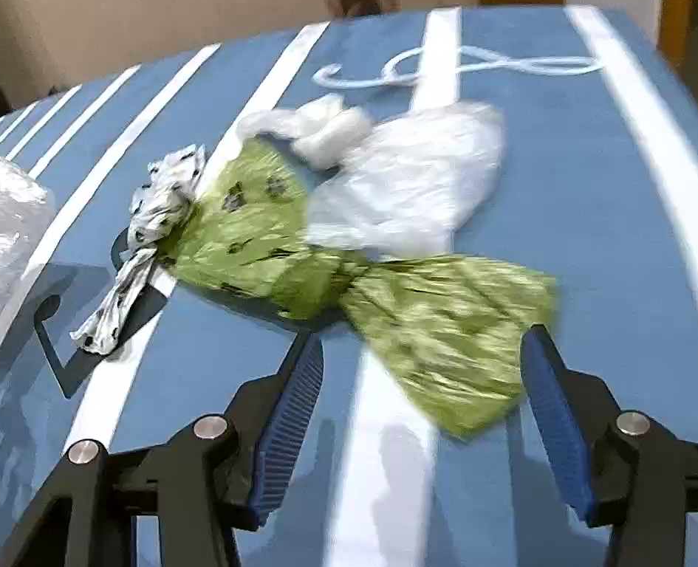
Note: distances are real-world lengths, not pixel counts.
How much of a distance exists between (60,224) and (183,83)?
19.2 cm

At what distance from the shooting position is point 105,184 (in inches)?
12.07

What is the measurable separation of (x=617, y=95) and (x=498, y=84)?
7.8 centimetres

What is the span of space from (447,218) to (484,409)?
8.6 centimetres

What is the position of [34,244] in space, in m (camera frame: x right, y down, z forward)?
(-0.176, -0.014, 0.209)

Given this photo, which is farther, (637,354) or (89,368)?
(89,368)

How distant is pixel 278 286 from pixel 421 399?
0.068 metres

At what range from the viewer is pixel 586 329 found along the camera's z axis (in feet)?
0.487

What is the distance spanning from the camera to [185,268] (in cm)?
21.4

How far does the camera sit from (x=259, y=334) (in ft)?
0.612

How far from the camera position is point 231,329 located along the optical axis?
7.54 inches

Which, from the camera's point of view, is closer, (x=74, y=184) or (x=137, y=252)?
(x=137, y=252)

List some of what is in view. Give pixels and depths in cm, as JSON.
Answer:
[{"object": "white plastic bag", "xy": [419, 179], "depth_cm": 20.2}, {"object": "table", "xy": [648, 224], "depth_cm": 16.7}, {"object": "knotted green bag", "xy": [264, 231], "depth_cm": 20.1}, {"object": "black-and-white patterned bag", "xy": [160, 216], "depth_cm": 22.3}]

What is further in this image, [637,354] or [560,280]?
[560,280]

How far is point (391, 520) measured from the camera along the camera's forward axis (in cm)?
12.9

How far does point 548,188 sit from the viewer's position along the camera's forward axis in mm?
196

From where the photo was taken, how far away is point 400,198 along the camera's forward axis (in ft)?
0.643

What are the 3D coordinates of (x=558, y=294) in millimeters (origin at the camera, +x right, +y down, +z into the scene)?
(79, 5, 161)
